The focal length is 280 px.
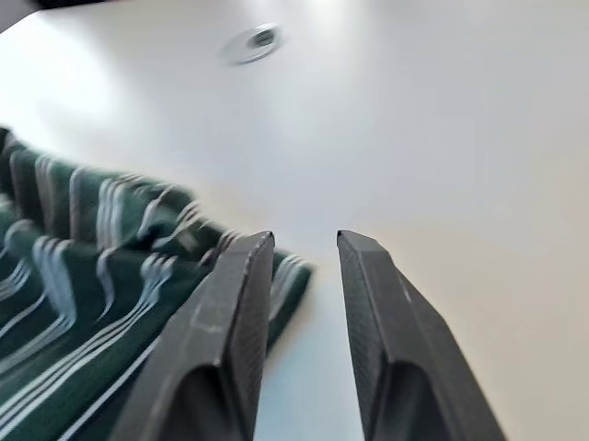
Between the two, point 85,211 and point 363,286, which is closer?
point 363,286

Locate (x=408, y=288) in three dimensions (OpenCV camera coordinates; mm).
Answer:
(26, 13, 66)

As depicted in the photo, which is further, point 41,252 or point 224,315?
point 41,252

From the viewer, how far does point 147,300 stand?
13.3 centimetres

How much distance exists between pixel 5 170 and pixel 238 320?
0.24 m

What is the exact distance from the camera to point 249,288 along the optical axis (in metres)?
0.07

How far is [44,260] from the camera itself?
147 millimetres

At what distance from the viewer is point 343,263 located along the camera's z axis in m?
0.09

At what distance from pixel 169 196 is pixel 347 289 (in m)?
0.13

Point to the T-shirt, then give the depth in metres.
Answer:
[83, 267], 0.141 metres

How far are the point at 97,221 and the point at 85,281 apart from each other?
4.2cm

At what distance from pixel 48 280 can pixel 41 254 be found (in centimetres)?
1.5

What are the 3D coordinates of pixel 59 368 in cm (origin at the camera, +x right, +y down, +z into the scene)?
(-10.1, 5.8, 11.8)

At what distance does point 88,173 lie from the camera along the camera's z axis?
7.26 inches

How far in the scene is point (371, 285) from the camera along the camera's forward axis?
0.07m

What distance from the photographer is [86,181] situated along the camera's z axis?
181mm

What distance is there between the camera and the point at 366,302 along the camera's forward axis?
0.208 feet
